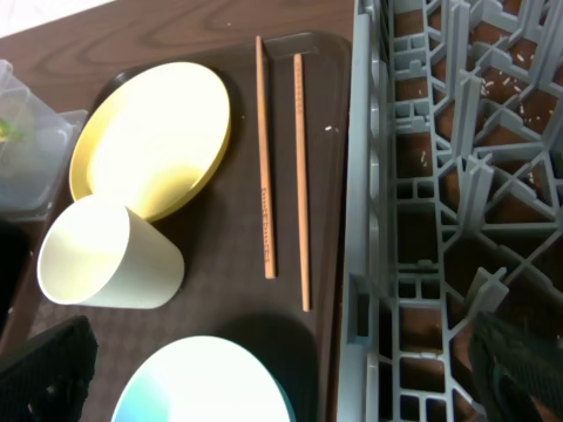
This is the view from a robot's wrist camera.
Query: would 160 millimeters of forward travel leave the gripper short of the yellow plate seen at column 149, row 152
Result: yep
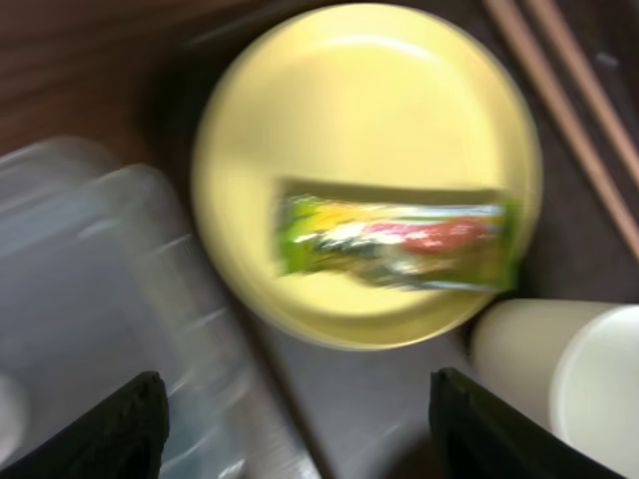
Query: would 78 millimeters of forward travel leave the gripper short of the yellow plate seen at column 365, row 100
Result: yep
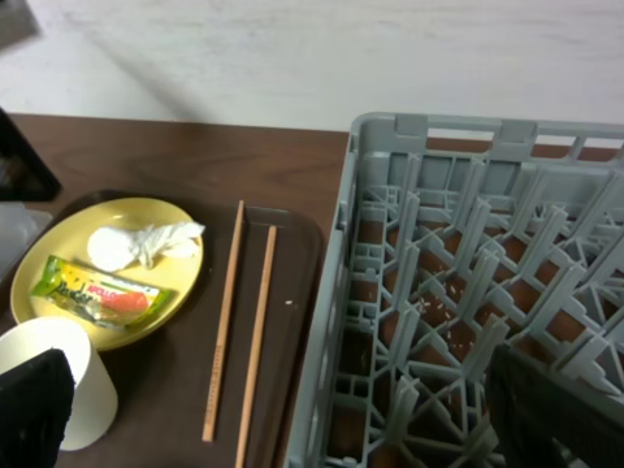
Query: would 200 millimeters of forward travel leave the gripper short of the yellow plate seen at column 131, row 213
Result: yep
